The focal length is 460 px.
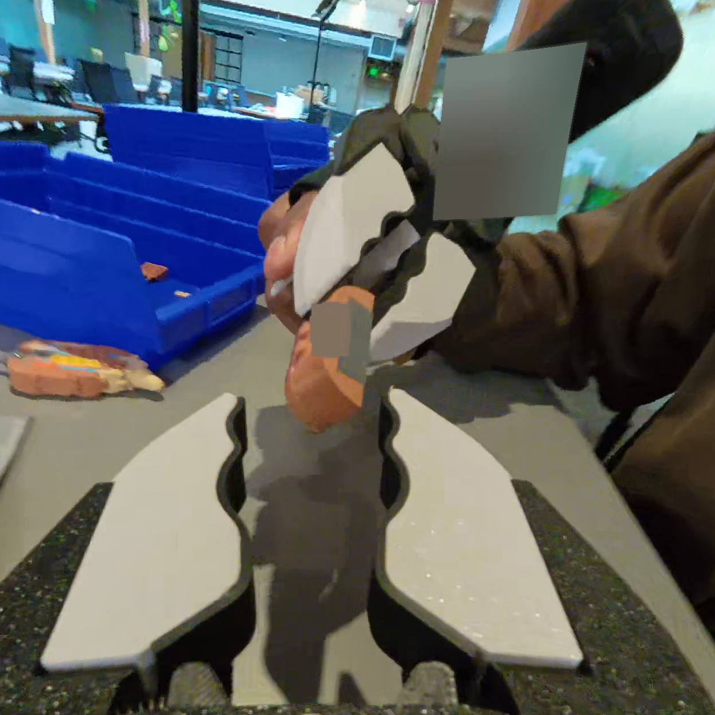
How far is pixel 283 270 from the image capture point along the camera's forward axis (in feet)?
0.588

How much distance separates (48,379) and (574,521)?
0.347 m

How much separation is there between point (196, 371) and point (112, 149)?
0.559m

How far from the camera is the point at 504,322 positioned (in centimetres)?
38.0

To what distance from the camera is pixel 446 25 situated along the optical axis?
529.6cm

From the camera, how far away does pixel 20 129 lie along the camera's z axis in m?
2.663

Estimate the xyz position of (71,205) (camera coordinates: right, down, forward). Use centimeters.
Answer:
(-32.4, -16.5, 51.9)

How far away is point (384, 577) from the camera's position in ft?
0.227

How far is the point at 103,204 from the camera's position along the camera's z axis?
1.677 feet

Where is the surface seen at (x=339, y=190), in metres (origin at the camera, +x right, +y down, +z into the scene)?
(-0.008, -0.056, 0.171)

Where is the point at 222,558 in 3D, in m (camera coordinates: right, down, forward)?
(-0.023, 0.034, 0.070)

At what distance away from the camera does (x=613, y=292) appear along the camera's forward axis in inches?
15.04

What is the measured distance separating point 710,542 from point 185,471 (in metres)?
0.288

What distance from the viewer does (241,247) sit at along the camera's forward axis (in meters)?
0.482

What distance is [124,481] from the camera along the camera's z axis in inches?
3.38
